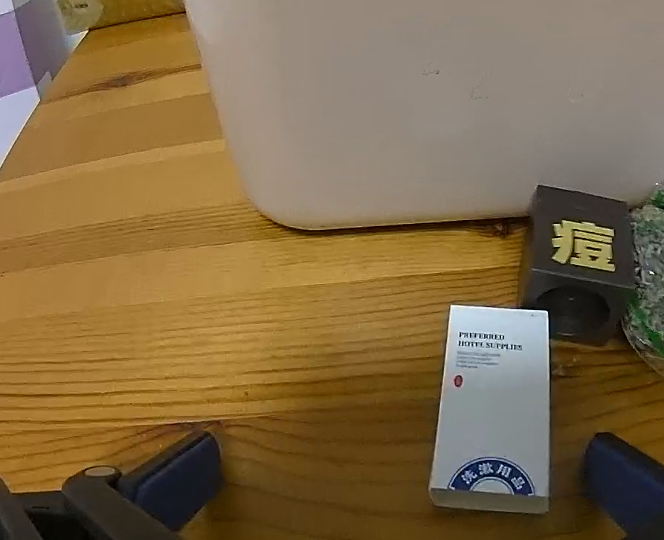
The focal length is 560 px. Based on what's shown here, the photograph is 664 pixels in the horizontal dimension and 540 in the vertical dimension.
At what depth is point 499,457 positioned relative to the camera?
13.2cm

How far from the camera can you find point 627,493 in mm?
103

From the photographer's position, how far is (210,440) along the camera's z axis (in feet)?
0.456

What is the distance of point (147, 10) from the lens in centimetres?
37.8

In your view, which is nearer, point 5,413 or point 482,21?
point 482,21

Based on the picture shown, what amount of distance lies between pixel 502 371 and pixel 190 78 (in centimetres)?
25.0

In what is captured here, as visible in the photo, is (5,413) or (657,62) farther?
(5,413)

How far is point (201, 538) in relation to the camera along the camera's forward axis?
14.0 cm

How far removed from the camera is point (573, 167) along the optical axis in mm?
174

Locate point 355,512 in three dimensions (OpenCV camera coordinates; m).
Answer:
(0.005, 0.066, 0.141)

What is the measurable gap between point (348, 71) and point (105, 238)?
0.440 ft

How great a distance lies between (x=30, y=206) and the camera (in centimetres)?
24.7

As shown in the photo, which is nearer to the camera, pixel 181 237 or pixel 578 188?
pixel 578 188

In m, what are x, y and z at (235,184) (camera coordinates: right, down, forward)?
(-0.042, -0.037, 0.236)

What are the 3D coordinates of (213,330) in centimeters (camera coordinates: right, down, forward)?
(-4.1, 2.0, 18.6)

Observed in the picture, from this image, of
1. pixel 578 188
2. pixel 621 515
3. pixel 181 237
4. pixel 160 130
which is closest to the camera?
pixel 621 515

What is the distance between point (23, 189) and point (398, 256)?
0.653 feet

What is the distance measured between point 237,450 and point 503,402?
0.078 meters

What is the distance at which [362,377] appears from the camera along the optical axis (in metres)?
0.169

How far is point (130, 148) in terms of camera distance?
266 millimetres

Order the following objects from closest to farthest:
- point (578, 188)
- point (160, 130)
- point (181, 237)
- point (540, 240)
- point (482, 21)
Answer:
point (482, 21) < point (540, 240) < point (578, 188) < point (181, 237) < point (160, 130)

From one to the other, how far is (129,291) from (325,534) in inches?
4.61

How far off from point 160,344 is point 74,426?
0.042 m
